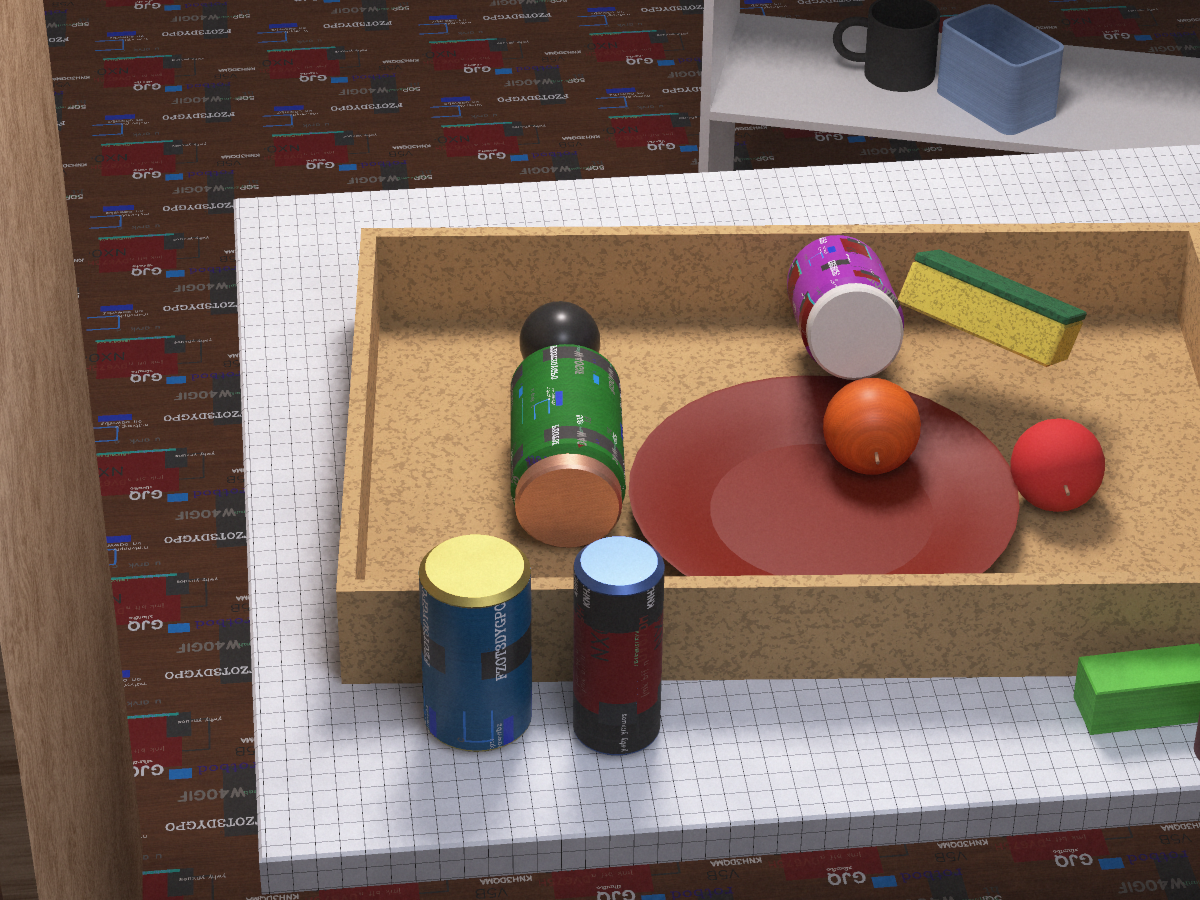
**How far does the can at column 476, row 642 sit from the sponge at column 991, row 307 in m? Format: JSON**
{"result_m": 0.46}

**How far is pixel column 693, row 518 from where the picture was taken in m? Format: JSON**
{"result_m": 1.98}

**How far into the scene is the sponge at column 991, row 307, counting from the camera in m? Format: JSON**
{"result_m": 2.01}

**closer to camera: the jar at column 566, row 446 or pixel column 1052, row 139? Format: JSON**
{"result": "jar at column 566, row 446"}

